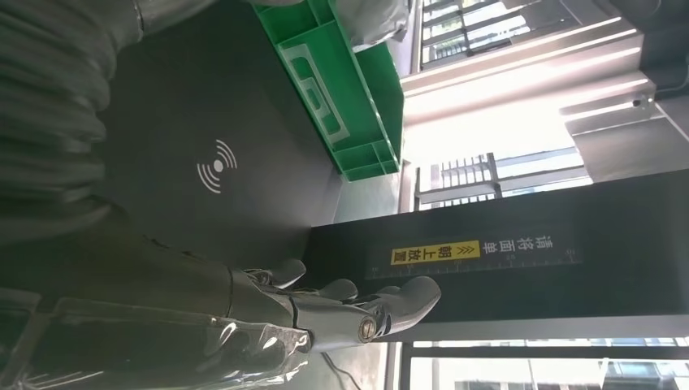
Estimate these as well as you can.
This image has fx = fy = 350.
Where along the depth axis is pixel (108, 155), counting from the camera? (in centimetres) 23.9 cm
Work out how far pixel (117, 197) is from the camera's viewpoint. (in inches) 9.4 in
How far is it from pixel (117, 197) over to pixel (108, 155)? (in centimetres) 3.0 cm
